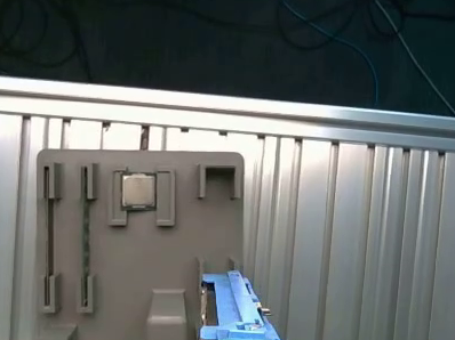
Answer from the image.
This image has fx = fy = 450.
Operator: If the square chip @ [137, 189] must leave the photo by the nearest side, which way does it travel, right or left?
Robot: left
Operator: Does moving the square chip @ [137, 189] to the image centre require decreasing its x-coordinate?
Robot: no
